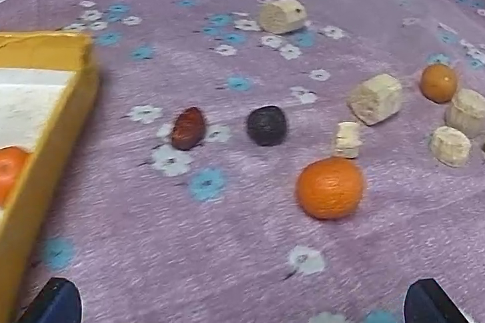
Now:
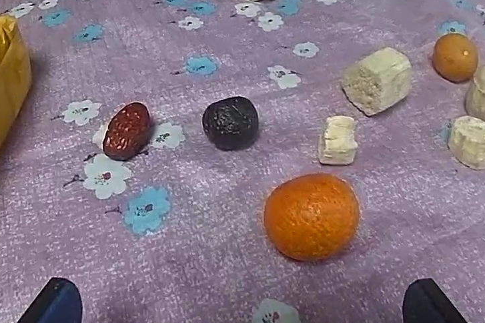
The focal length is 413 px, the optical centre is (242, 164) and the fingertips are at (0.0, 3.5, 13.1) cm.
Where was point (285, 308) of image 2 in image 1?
[312, 252]
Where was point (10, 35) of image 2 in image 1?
[87, 49]
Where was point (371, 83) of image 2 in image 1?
[371, 100]
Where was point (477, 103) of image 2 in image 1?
[454, 117]
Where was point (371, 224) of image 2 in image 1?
[372, 199]
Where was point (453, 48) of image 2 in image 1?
[437, 75]
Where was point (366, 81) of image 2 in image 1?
[367, 98]
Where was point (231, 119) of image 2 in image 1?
[269, 121]
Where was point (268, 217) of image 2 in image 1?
[298, 189]
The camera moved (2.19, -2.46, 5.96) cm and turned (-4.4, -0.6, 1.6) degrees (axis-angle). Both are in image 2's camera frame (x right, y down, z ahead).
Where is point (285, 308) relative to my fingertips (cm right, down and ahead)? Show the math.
Match in image 1: (312, 252)
Lens distortion: small
Corrected for the turn = (312, 252) rotated by (4.4, 0.6, -1.6) degrees = (317, 217)
Disparity in y = 217 − 308 = -91 px
Pixels from centre = 217 − 164 = 53 px
Depth = (focal length × move down − pixels from centre × move ahead) ÷ disparity = (413 × (-2.46) − 53 × 5.96) ÷ (-91) = (-1015.98 − 315.88) ÷ (-91) = -1331.86 ÷ (-91) = 14.6 cm
Right of the camera ≈ 1.6 cm
Down from the camera ≈ 5.4 cm
Offset = (right, down, depth) − fingertips = (1.6, 5.4, 14.6) − (0.0, 3.5, 13.1) = (1.6, 1.9, 1.5) cm
Between the fingers? no
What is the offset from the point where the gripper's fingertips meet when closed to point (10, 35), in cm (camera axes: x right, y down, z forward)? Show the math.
Match in image 1: (87, 49)
Lens distortion: too large to triangulate
Depth ≈ 19.0 cm
Right of the camera ≈ -12.6 cm
Down from the camera ≈ -7.0 cm
Offset = (right, down, depth) − fingertips = (-12.6, -7.0, 19.0) − (0.0, 3.5, 13.1) = (-12.6, -10.5, 5.9) cm
Between the fingers? no
